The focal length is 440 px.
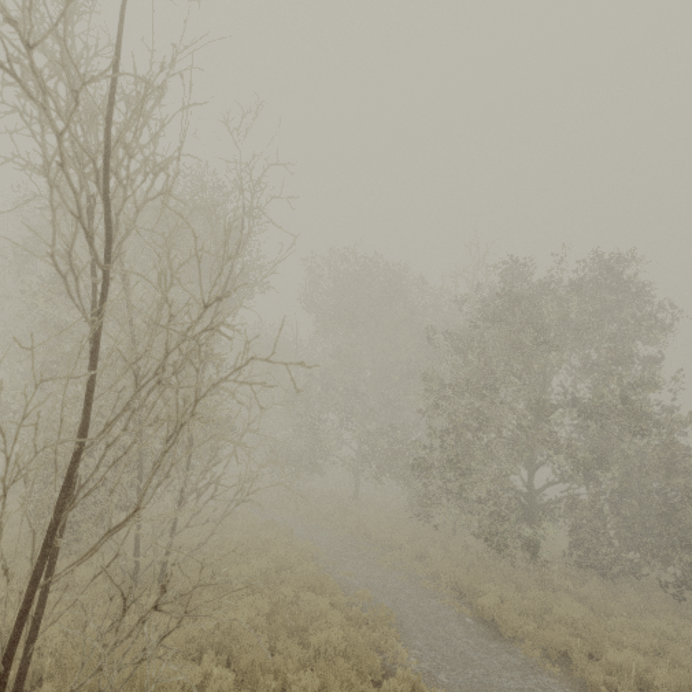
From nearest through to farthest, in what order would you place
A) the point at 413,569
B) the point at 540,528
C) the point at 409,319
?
the point at 540,528 → the point at 413,569 → the point at 409,319

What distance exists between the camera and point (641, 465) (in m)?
16.6

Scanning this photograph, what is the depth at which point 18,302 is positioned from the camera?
19436mm

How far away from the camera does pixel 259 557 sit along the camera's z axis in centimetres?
1333

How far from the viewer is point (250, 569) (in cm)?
1184

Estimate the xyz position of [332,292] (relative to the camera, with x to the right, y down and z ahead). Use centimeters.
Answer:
(-90, -373, 2986)

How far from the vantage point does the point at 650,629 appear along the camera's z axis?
11.5 metres

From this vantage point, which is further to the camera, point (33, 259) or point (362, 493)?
point (362, 493)

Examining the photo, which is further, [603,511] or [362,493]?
[362,493]

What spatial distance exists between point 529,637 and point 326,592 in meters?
5.11

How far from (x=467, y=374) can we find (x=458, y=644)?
9.45 m

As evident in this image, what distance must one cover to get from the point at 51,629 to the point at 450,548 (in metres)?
13.9

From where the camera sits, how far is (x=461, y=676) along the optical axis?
29.8 ft

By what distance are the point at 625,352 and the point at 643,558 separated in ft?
25.2

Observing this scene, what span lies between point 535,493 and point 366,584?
7856 millimetres

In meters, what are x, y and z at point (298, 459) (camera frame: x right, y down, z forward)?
(-2.75, 6.54, 26.26)

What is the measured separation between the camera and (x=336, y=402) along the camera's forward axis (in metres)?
25.9

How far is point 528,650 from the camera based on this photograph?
10549mm

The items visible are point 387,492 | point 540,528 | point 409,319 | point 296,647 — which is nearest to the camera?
point 296,647

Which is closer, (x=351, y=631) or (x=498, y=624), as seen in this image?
(x=351, y=631)

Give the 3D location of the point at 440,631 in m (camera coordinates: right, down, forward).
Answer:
(2.31, 6.85, 11.15)

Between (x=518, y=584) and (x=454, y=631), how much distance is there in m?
4.49

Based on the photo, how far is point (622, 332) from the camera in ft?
54.3
